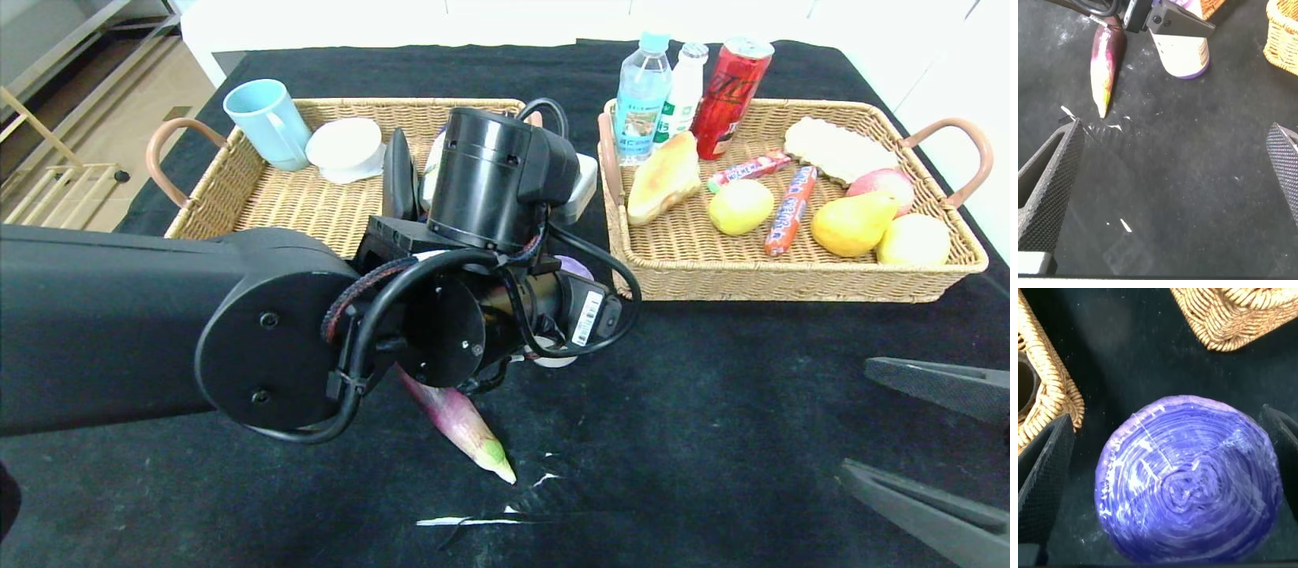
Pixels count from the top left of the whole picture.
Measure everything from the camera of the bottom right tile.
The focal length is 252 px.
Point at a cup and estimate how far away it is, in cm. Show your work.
Position in the image: (1188, 477)
Edges: (1094, 480), (1279, 478)
Size in pixels = √((1279 − 1094)² + (480 − 478)²) = 185 px
Actual size ≈ 6.3 cm
Distance = focal length × actual size ÷ size in pixels = 252 × 6.3 ÷ 185 = 8.6 cm
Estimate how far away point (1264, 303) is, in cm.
13.9
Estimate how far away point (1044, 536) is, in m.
0.09
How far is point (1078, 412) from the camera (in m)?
0.19
